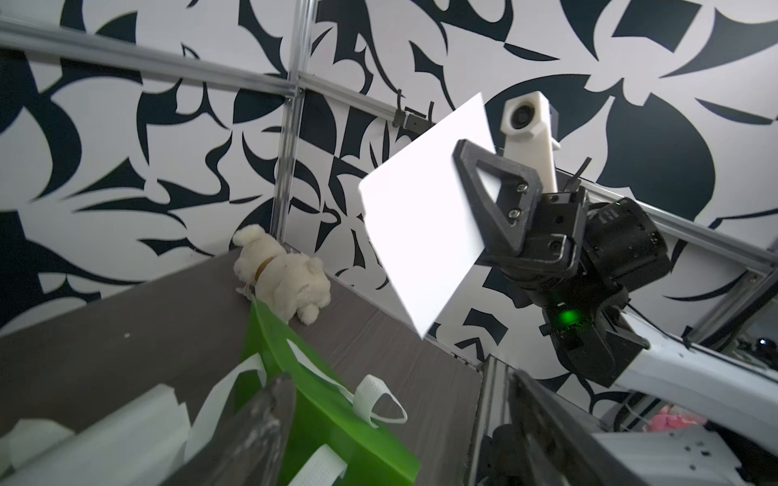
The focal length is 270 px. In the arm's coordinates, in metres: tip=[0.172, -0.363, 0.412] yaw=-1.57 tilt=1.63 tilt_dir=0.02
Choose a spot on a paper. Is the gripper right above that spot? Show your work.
Paper: at (419, 221)
Going straight down, the gripper lands: below the image
Gap right in the image ≈ 0.006 m
Gap up in the image ≈ 0.085 m
Image right, in the arm's axes = (cos(yaw), sin(yaw)) = (cos(-1.57), sin(-1.57)) = (0.001, -1.000)
Image up, in the arm's axes = (-sin(yaw), cos(yaw)) = (1.000, 0.001)
Move = gap right × image right + gap up × image up = 0.006 × (0.001, -1.000) + 0.085 × (1.000, 0.001) = (0.085, -0.006) m
Target = tip + move = (0.172, -0.363) + (0.085, -0.006) = (0.257, -0.369) m
Distance to move = √(0.085² + (-0.006)²) = 0.085 m
Lined up (within 0.02 m)? 0.085 ≥ 0.02, so no
